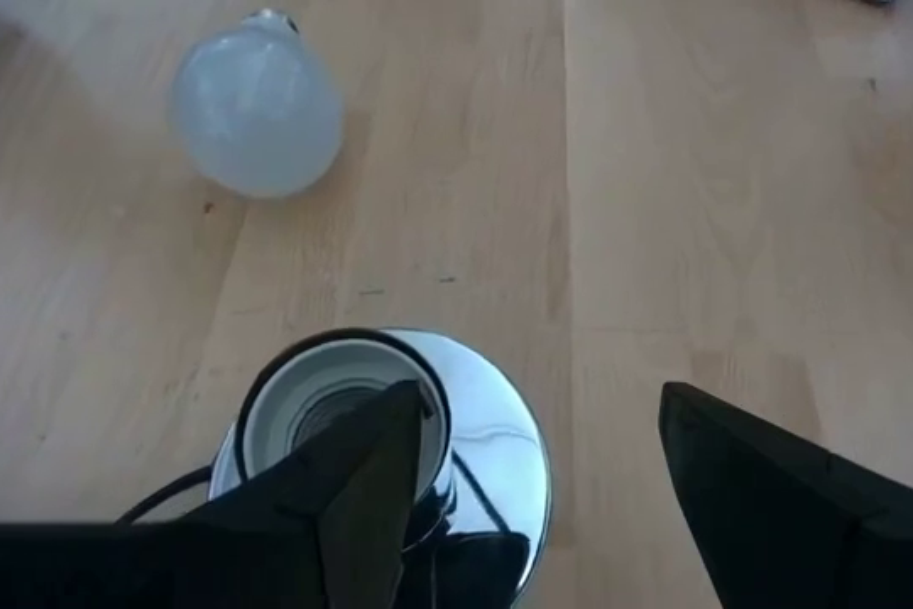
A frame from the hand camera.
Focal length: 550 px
Query: The lightbulb — depth? Round it. Tell me briefly.
Result: Approximately 19 centimeters.
Query: How much lateral travel brings the tool tip in line with the lightbulb? Round it. Tell me briefly.
Result: Estimate: 9 centimeters left.
